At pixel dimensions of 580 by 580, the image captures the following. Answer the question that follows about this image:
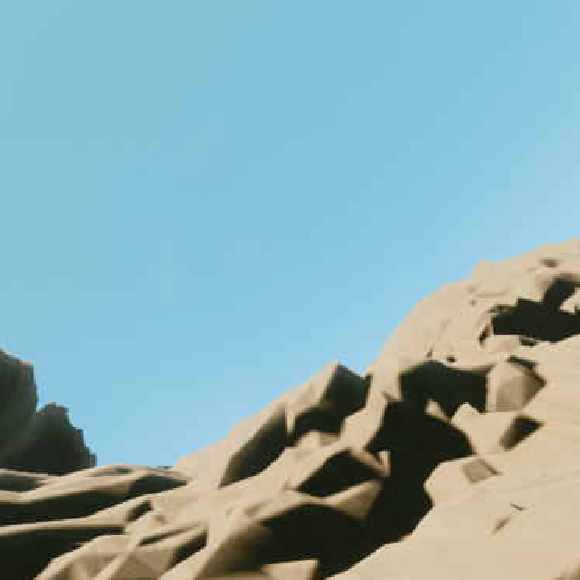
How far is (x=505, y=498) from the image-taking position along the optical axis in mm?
8063

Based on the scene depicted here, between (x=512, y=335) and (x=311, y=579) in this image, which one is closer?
(x=311, y=579)

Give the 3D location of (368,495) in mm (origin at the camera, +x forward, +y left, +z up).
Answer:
(10846, -1807, -4610)

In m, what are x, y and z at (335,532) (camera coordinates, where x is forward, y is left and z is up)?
(10.14, -1.01, -5.07)

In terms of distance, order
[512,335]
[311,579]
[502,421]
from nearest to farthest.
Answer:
[311,579], [502,421], [512,335]

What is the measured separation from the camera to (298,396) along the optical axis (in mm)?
13389

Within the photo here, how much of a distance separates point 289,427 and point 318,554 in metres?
3.70

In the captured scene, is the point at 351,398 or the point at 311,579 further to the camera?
the point at 351,398

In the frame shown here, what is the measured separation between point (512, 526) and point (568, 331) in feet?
44.7

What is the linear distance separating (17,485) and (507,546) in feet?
43.3

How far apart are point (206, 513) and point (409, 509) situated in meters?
4.56

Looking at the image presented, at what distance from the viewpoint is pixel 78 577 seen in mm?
9695

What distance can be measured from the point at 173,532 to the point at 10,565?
320 cm

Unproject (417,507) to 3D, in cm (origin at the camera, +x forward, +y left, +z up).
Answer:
(1099, -295, -500)

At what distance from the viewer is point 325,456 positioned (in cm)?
1161

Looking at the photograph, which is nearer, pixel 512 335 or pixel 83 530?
pixel 83 530

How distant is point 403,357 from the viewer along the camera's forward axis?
525 inches

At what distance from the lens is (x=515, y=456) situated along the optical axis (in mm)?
10751

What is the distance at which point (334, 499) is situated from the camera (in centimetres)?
1065

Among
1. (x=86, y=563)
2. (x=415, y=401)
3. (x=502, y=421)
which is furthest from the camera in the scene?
(x=415, y=401)

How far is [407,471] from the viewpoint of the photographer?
11.6 m

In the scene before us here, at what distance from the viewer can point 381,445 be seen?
1200 cm

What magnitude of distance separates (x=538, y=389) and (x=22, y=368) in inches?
1961
